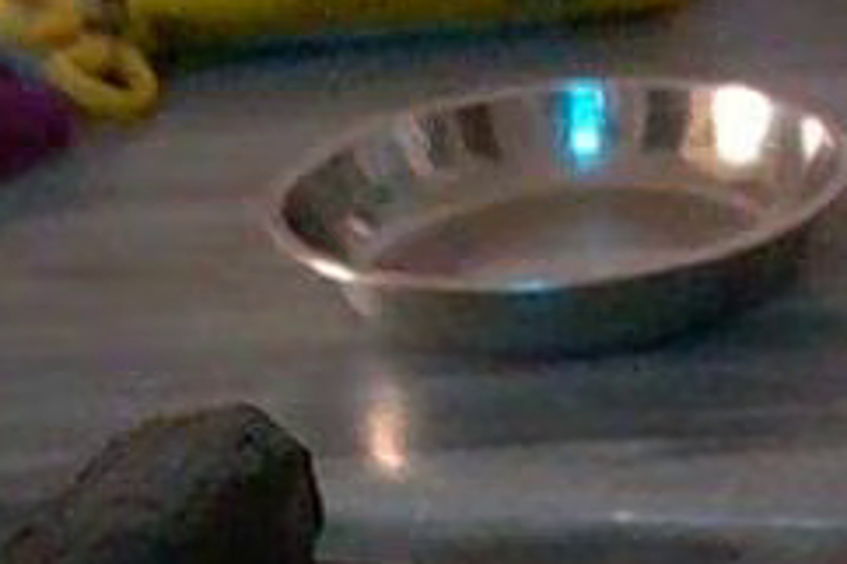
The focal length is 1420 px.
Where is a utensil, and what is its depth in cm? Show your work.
Location: (582, 215)
Edge pixels: (271, 215), (817, 215)
Size in the image = 817 - 271 = 546 px
Physical size: about 13.6 cm
Depth = focal length * physical size / size in the image = 1420 * 13.6 / 546 = 35.4 cm
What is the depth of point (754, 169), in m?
0.382
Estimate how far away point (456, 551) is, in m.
0.293
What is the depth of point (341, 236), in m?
0.368
